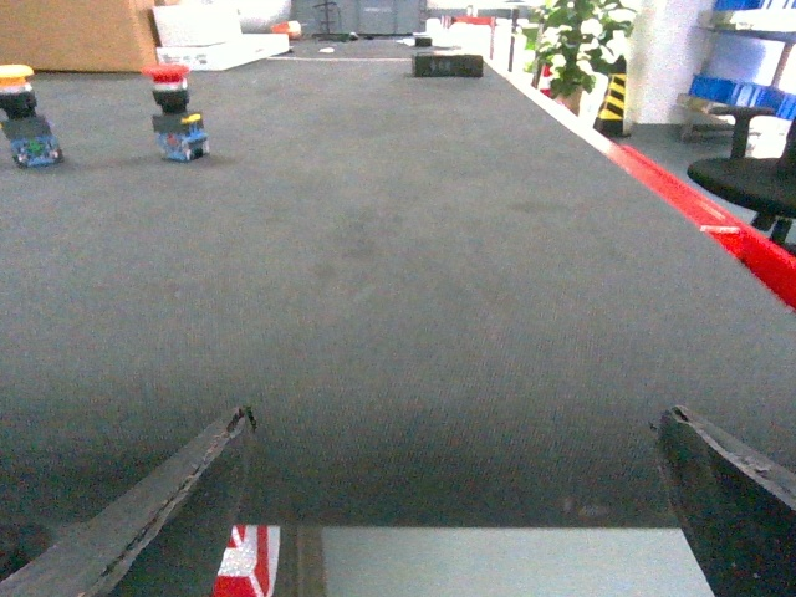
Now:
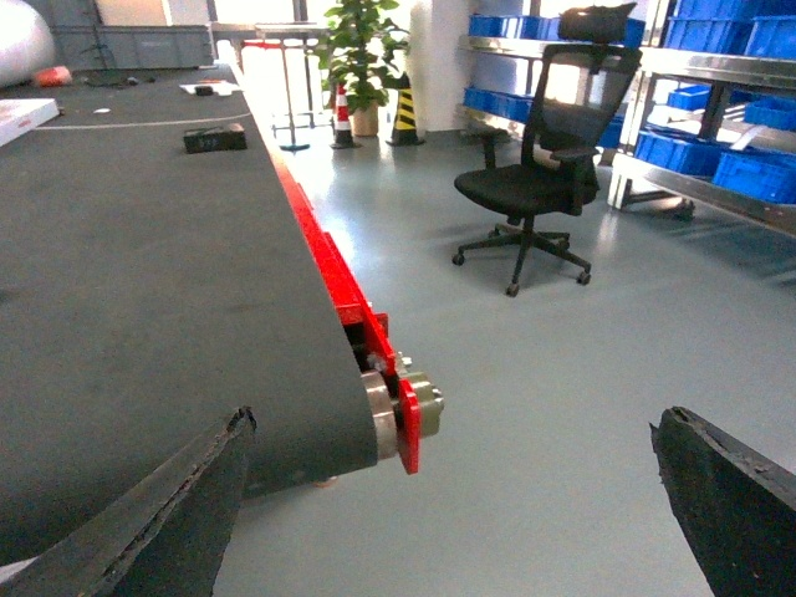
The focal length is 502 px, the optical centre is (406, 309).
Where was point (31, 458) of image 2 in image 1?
[229, 352]
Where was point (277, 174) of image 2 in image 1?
[527, 95]
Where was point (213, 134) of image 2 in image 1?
[446, 57]
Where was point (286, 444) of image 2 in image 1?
hidden
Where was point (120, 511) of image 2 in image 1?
on the gripper
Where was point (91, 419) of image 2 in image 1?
[323, 313]
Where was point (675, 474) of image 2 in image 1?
on the gripper
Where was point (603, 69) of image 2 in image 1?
out of view
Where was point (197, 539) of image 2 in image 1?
on the gripper
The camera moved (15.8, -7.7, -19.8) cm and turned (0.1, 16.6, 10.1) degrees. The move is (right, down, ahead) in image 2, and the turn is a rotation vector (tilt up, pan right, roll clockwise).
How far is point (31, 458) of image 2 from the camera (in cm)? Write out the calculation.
Same point in image 1: (229, 352)
Lens distortion: small
Without the rotation = (229, 352) rotated by (-0.1, -16.6, -10.1) degrees = (55, 410)
Shift in y = 410 − 458 = -48 px
Pixels from centre = 410 − 309 = 101 px
Depth = (focal length × move down − pixels from centre × move ahead) ÷ shift = (502 × (-7.7) − 101 × (-19.8)) ÷ (-48) = (-3865.4 − (-1999.8)) ÷ (-48) = -1865.6 ÷ (-48) = 38.9 cm
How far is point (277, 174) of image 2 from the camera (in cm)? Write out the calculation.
Same point in image 1: (527, 95)
Lens distortion: small
Without the rotation = (527, 95) rotated by (-0.1, -16.6, -10.1) degrees = (342, 95)
Shift in y = 95 − 174 = -79 px
Pixels from centre = 95 − 309 = -214 px
Depth = (focal length × move down − pixels from centre × move ahead) ÷ shift = (502 × (-7.7) − (-214) × (-19.8)) ÷ (-79) = (-3865.4 − 4237.2) ÷ (-79) = -8102.6 ÷ (-79) = 102.6 cm
